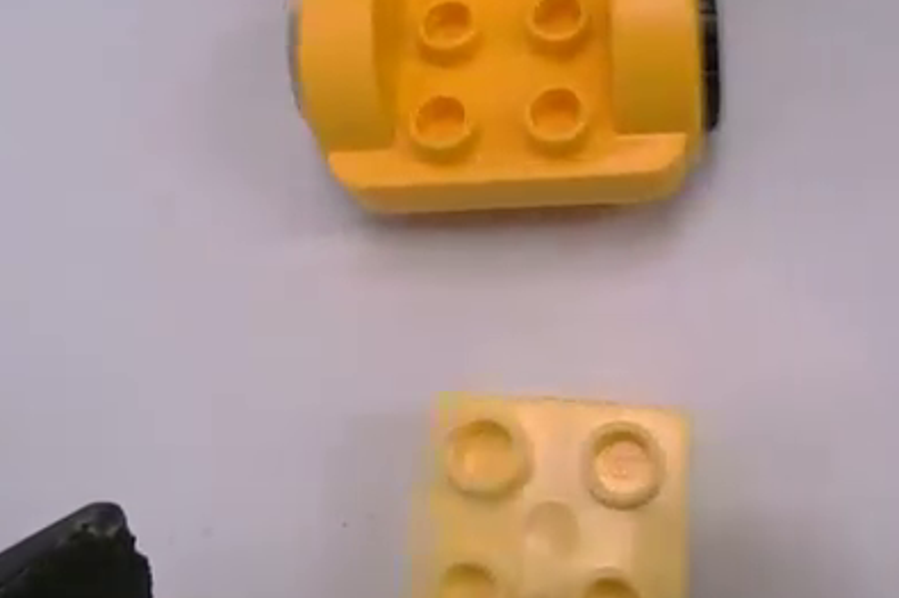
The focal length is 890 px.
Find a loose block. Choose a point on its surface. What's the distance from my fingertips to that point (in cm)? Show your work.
Where the fingertips would meet: at (563, 557), depth ~ 9.5 cm
Loose block: at (551, 594), depth ~ 10.1 cm
Ahead = object depth - fingertip depth = 10.1 - 9.5 = 0.6 cm
Right of the fingertips ~ -0.1 cm
Down from the fingertips ~ 0.6 cm
Total distance = sqrt(ahead**2 + right**2 + down**2) = sqrt(0.6**2 + (-0.1)**2 + 0.6**2) = 0.9 cm
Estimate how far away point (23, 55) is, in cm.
16.8
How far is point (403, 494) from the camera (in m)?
0.127
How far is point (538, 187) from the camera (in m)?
0.124
